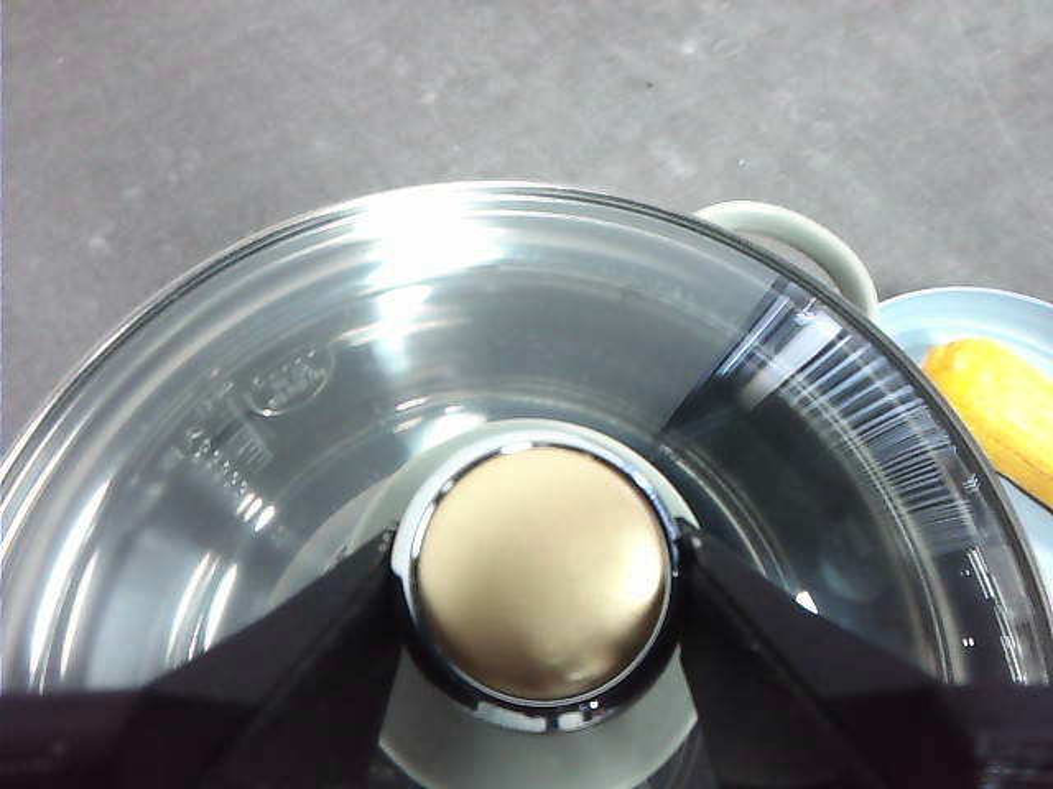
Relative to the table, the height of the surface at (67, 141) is 0.000 meters.
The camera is 0.310 meters above the table.
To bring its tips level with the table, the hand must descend 0.178 meters.
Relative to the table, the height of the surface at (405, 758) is 0.178 meters.
